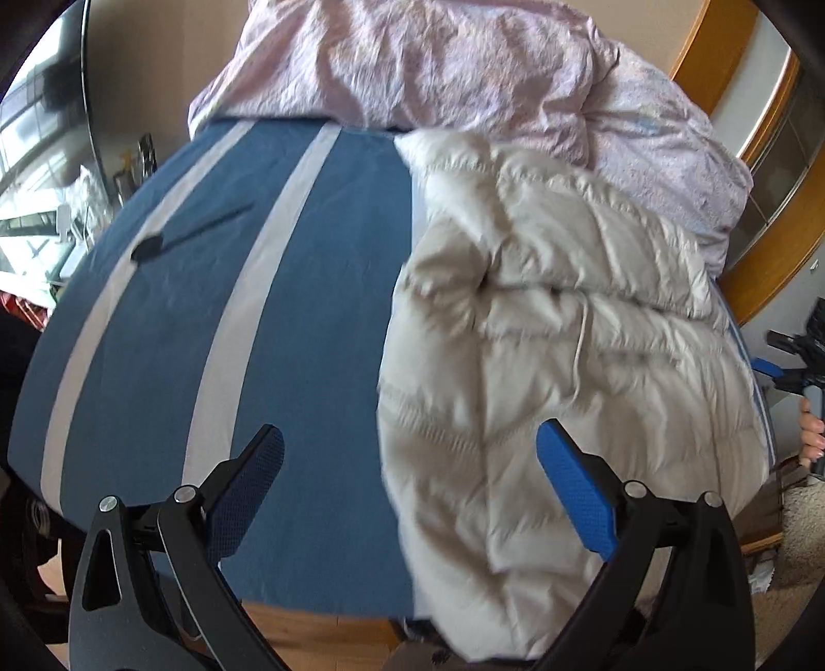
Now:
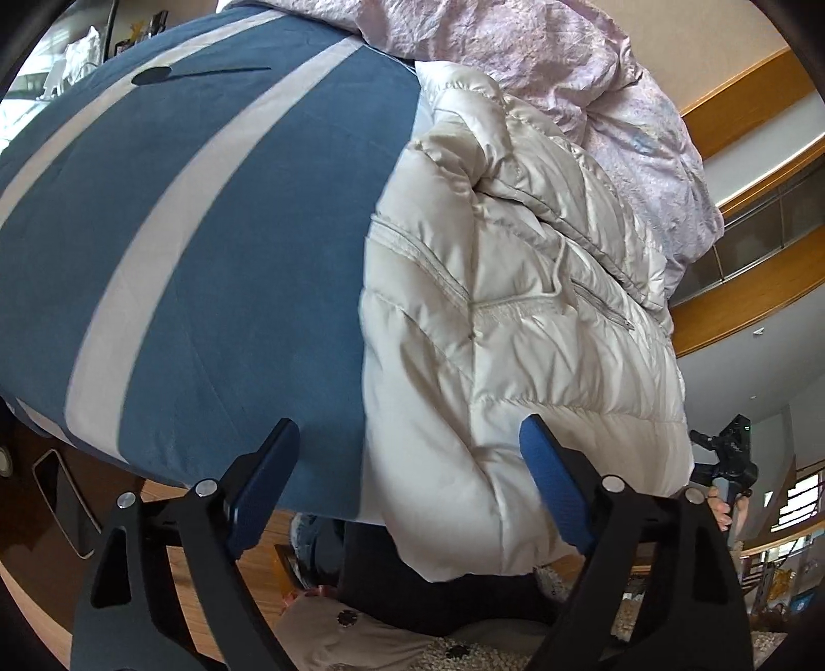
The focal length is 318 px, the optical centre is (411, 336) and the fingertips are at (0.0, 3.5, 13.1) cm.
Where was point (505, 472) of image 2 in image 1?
[520, 587]
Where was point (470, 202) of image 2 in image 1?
[471, 328]
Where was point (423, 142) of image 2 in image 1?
[411, 273]
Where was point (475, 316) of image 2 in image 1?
[487, 457]
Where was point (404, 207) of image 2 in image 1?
[401, 373]
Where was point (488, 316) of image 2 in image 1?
[501, 451]
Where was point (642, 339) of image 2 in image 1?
[691, 367]
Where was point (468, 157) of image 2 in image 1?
[463, 264]
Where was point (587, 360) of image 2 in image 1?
[616, 445]
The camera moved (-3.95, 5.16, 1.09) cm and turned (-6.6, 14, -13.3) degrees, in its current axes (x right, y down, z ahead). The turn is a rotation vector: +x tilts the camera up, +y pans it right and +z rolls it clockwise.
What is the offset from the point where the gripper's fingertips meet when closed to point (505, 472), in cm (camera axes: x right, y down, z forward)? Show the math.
Match in image 1: (520, 587)
Lens distortion: large, but it has little effect on this depth
Corrected for the turn = (520, 587) rotated by (6.6, -14, 13.3) degrees = (385, 534)
Parallax in x = 385 − 505 = -120 px
Pixels from centre = 385 − 411 = -26 px
Depth = (focal length × move right − pixels from centre × move ahead) ÷ parallax = (318 × (-3.95) − (-26) × 1.09) ÷ (-120) = (-1256.1 − (-28.34)) ÷ (-120) = -1227.76 ÷ (-120) = 10.2 cm
Right of the camera ≈ 3.3 cm
Down from the camera ≈ 4.8 cm
Offset = (right, down, depth) − fingertips = (3.3, 4.8, 10.2) − (0.0, 3.5, 13.1) = (3.3, 1.3, -2.9) cm
Between the fingers? maybe
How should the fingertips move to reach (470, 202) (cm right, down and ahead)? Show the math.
Match in image 1: (471, 328)
Lens distortion: too large to triangulate
Depth by eye ≈ 16.4 cm
Right of the camera ≈ 3.3 cm
Down from the camera ≈ -7.5 cm
Offset = (right, down, depth) − fingertips = (3.3, -7.5, 16.4) − (0.0, 3.5, 13.1) = (3.3, -11.0, 3.3) cm
Between the fingers? no
